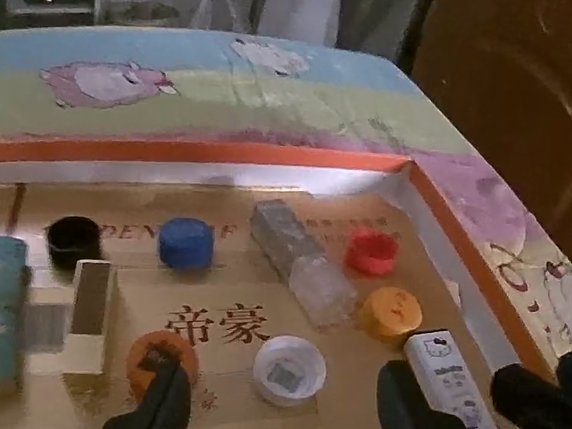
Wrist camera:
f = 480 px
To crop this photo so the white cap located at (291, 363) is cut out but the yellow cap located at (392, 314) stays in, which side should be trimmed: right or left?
Left.

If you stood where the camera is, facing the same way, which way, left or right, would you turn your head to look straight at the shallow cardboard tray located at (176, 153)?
Left.

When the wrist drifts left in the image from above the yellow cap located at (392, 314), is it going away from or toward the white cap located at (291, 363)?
Toward.

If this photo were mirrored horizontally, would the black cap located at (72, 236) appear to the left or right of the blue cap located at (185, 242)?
Right.

